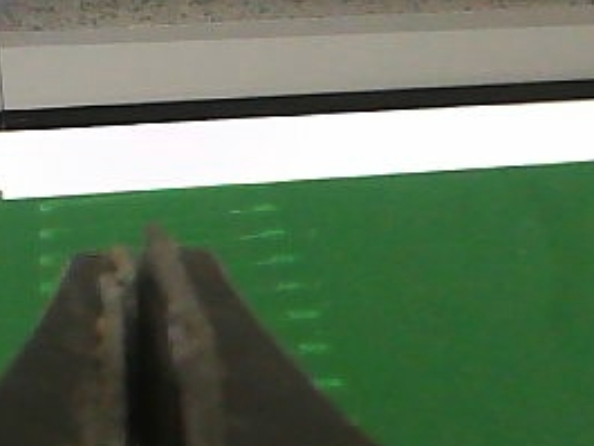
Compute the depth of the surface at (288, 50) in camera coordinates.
around 23.0 inches
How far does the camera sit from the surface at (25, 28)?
around 21.3 inches
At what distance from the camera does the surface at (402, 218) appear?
around 14.9 inches
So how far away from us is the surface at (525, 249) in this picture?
around 14.5 inches
